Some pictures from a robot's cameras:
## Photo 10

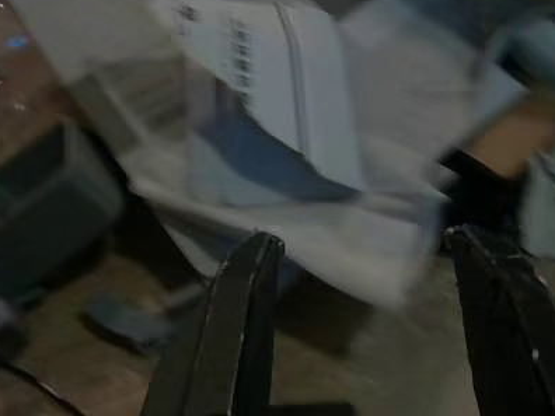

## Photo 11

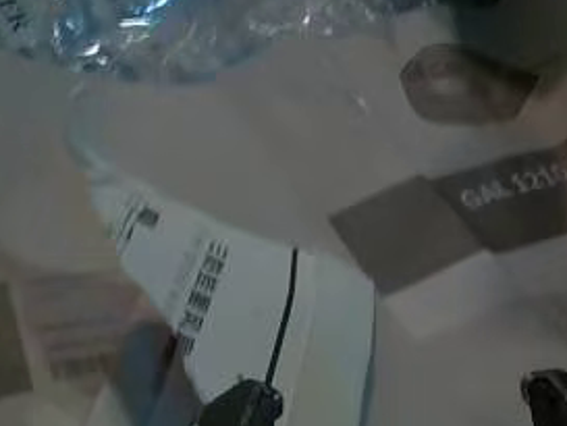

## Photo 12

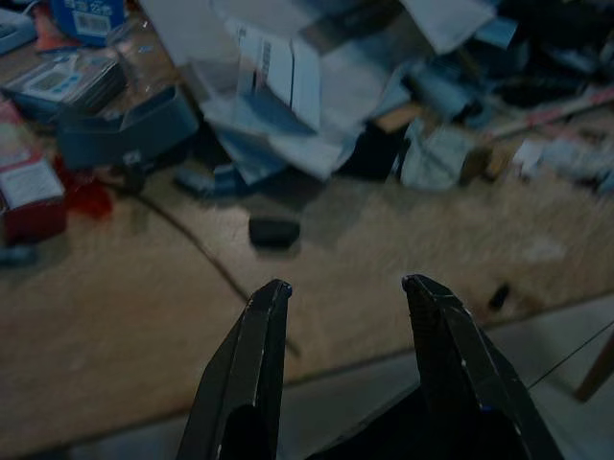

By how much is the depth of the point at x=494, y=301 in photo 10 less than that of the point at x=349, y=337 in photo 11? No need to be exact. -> 135 millimeters
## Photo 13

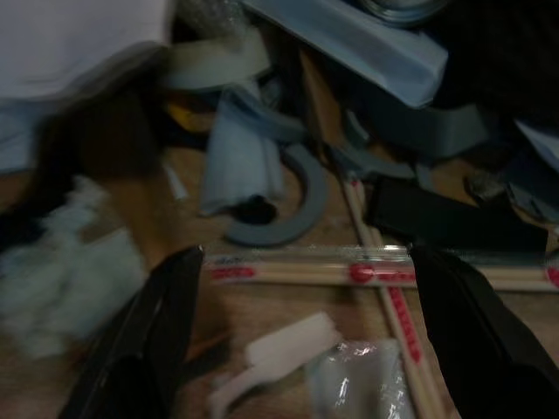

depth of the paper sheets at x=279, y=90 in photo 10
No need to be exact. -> 202 millimeters
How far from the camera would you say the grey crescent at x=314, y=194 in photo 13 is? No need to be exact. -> 164 millimeters
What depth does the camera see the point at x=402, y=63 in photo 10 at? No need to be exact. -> 233 millimeters
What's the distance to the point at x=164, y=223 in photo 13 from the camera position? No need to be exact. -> 151 millimeters
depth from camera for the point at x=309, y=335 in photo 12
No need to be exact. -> 221 millimeters
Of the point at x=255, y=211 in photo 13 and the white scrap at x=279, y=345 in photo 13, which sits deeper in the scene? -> the point at x=255, y=211 in photo 13
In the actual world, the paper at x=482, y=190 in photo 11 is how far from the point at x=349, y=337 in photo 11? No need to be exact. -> 81 millimeters
